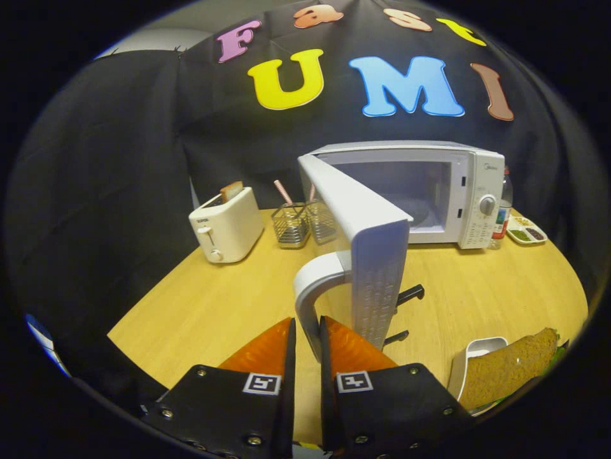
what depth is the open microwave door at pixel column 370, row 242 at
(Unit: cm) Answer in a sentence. The distance from the camera to the open microwave door at pixel column 370, row 242 is 9 centimeters.
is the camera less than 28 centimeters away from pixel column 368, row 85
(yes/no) No
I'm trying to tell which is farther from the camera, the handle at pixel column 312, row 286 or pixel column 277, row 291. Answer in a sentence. When the handle at pixel column 312, row 286 and pixel column 277, row 291 are compared by camera distance, the farther is pixel column 277, row 291.
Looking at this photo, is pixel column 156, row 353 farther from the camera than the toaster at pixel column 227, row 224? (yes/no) No
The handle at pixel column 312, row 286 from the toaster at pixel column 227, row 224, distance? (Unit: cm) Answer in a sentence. The distance from the handle at pixel column 312, row 286 to the toaster at pixel column 227, row 224 is 41 centimeters.
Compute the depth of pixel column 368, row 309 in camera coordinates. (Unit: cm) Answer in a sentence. In this image, the depth of pixel column 368, row 309 is roughly 11 centimeters.
